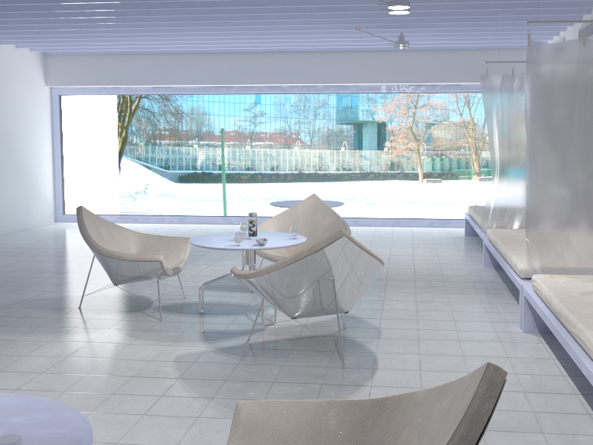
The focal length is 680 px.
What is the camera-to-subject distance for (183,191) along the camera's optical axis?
11728mm

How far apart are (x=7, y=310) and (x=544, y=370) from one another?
12.2 ft

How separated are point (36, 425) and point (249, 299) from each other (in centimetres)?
362

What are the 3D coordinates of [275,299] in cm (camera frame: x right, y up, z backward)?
(-11, -44, -386)

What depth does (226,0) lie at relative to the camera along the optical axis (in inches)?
247

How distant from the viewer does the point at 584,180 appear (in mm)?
4195

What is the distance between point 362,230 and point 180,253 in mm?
4295

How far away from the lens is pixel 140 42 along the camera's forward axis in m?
8.62

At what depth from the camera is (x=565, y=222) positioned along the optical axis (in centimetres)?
425

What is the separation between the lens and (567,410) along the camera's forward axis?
3.09m

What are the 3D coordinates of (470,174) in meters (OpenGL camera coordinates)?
(2.84, 0.78, -10.91)

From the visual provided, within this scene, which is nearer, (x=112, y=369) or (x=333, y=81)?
(x=112, y=369)

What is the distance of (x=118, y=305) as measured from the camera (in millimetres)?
5165

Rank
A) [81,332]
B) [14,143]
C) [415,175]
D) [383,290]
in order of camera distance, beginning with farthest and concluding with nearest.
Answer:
[415,175] → [14,143] → [383,290] → [81,332]

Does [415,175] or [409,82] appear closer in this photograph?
[409,82]

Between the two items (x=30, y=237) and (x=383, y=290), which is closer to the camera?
(x=383, y=290)

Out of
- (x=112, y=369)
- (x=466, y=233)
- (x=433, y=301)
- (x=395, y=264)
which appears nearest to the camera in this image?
(x=112, y=369)

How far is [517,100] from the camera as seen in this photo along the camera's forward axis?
6.31 meters

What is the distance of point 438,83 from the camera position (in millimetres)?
9196

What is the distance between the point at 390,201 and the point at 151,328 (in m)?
7.18

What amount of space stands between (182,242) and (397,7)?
8.12 feet

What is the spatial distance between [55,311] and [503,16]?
511 cm

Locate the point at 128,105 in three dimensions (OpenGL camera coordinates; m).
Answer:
(-2.87, 2.00, -11.70)
